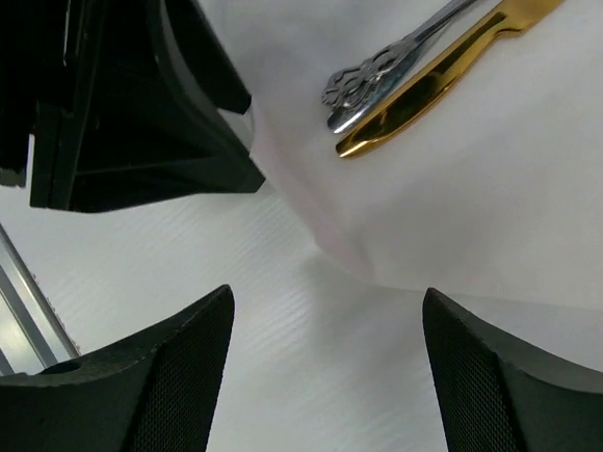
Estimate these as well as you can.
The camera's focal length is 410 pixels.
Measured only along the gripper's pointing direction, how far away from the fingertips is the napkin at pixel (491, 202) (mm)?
In the gripper's forward direction, the gap from the tips to the napkin at pixel (491, 202) measures 62 mm.
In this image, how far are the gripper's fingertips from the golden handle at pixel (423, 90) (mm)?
The straight-line distance between the gripper tips and the golden handle at pixel (423, 90) is 118 mm.
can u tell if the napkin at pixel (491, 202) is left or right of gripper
In the photo, the napkin at pixel (491, 202) is found to the right of the gripper.
